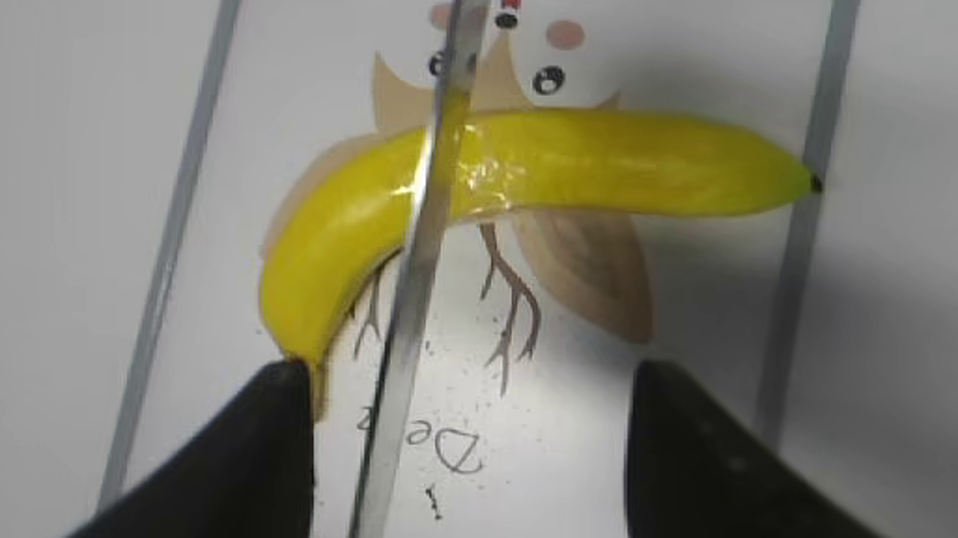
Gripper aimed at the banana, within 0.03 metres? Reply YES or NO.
NO

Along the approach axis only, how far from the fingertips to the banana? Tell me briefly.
The banana is 0.153 metres ahead.

